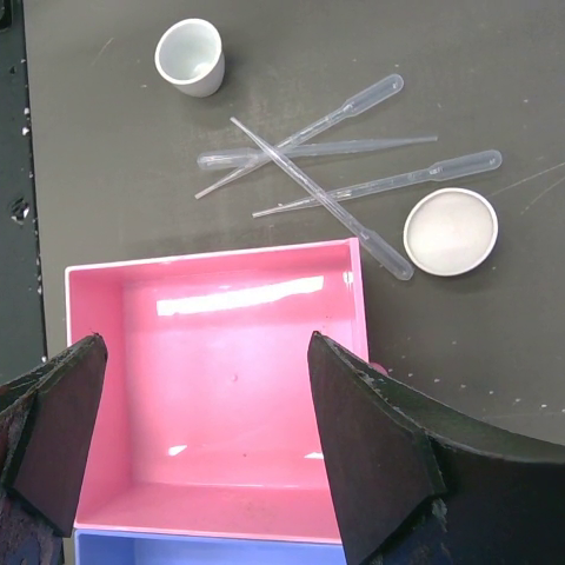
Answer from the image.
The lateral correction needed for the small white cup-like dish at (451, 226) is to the right.
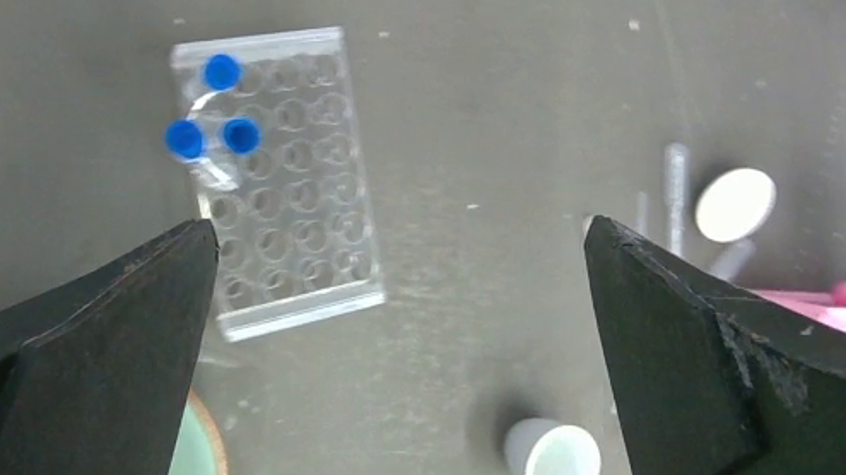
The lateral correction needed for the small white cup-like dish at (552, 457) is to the right.
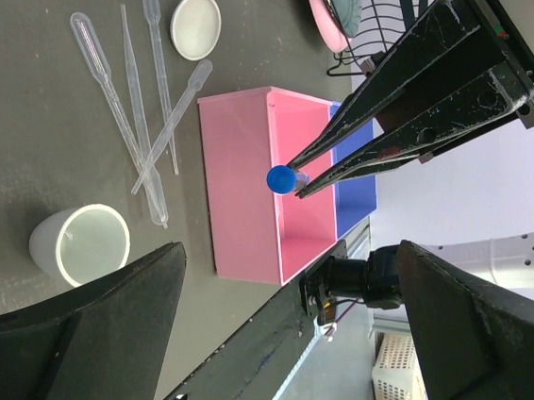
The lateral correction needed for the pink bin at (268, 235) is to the left.
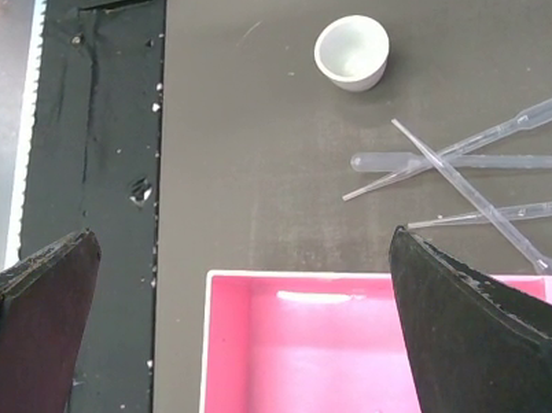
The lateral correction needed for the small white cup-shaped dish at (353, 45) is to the right.
